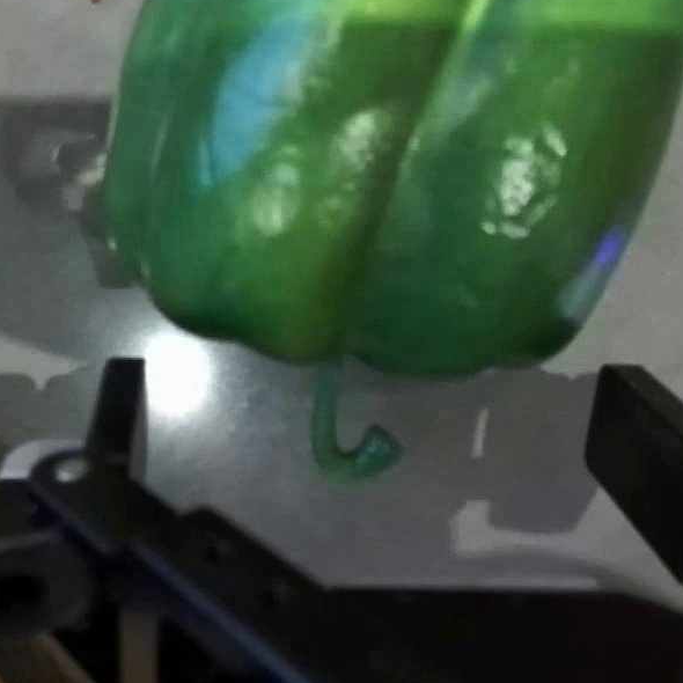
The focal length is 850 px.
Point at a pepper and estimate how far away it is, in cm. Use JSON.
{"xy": [403, 146], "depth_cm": 10.7}
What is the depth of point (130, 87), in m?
0.133
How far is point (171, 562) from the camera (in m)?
0.090
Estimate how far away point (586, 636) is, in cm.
8.9
